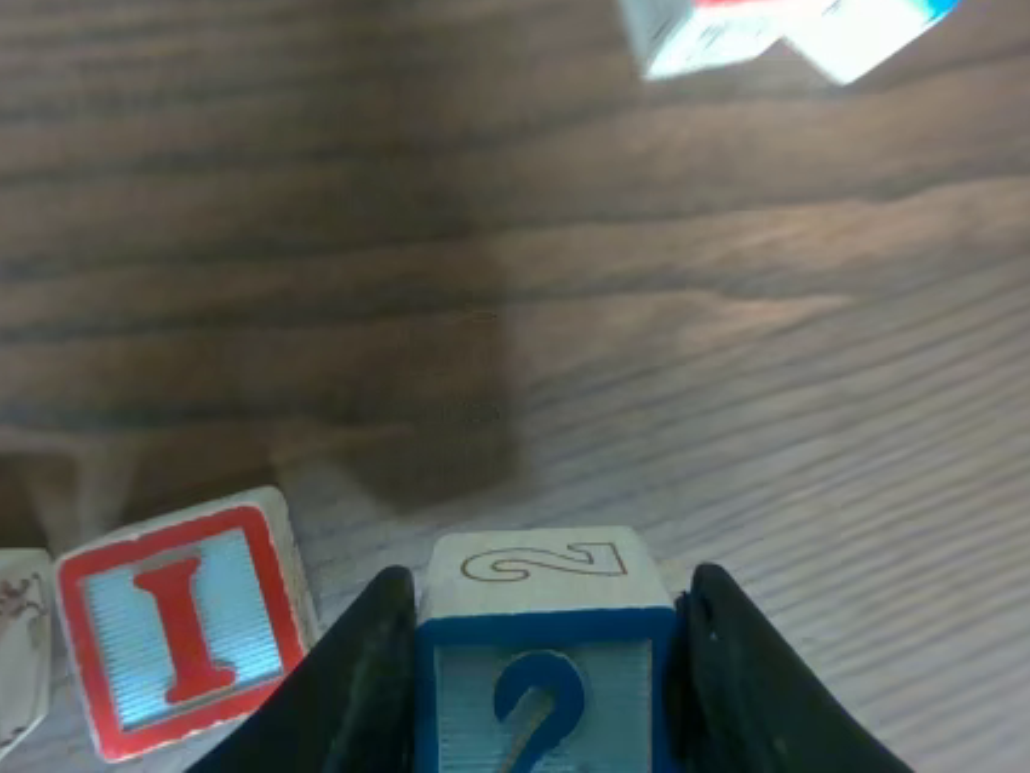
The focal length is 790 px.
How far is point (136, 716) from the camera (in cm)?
11.0
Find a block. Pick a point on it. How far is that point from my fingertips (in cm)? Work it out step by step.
Where the fingertips would meet: at (528, 616), depth ≈ 9.5 cm
Block: at (182, 594), depth ≈ 11.3 cm
Forward = object depth − fingertip depth = 11.3 − 9.5 = 1.8 cm
Right of the fingertips ≈ -5.0 cm
Down from the fingertips ≈ 0.3 cm
Total distance = √(forward² + right² + down²) = √(1.8² + (-5.0)² + 0.3²) = 5.3 cm
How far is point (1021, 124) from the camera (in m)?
0.192
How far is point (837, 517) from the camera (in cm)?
17.0
